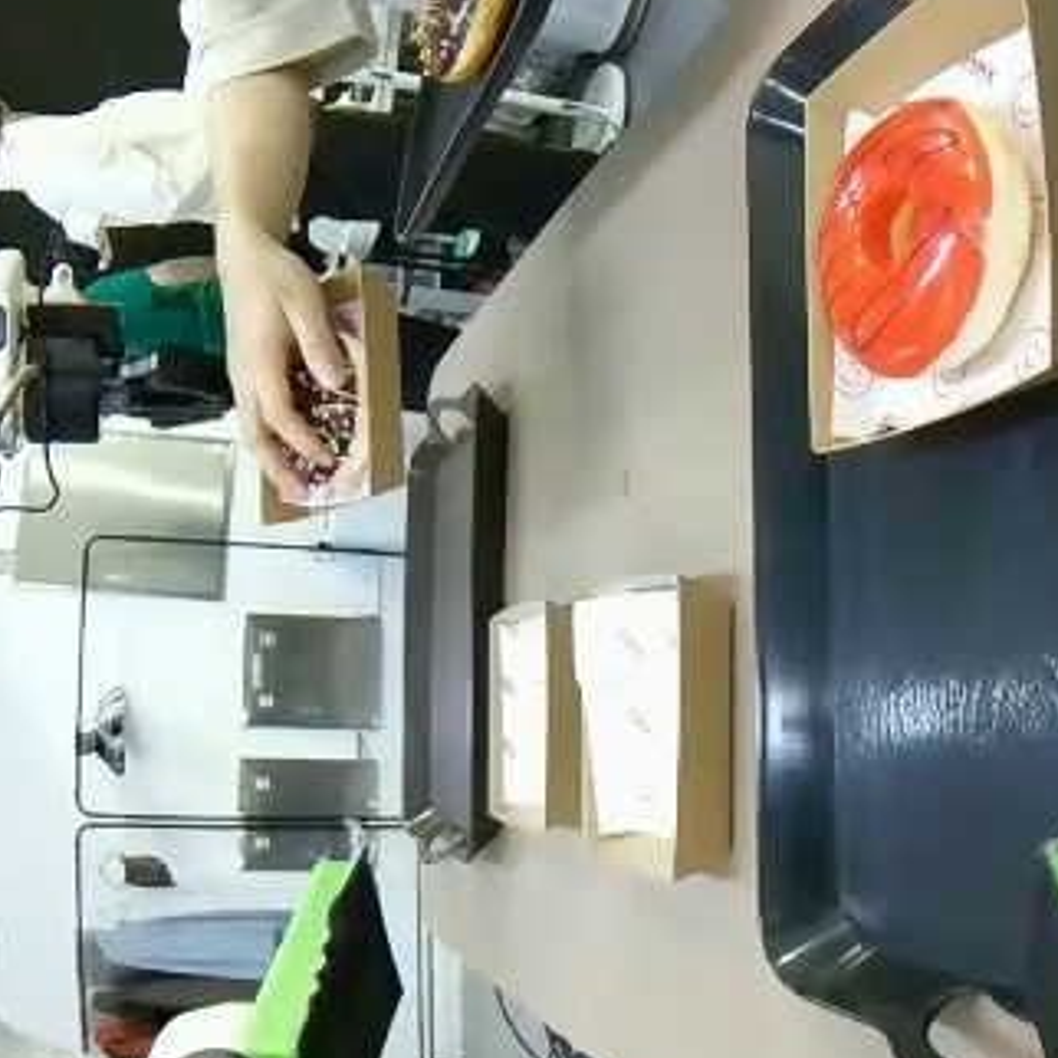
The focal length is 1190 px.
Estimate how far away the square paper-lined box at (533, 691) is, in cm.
77.6
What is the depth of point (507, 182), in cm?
258.9
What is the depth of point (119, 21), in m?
3.71
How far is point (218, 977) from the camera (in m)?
3.83
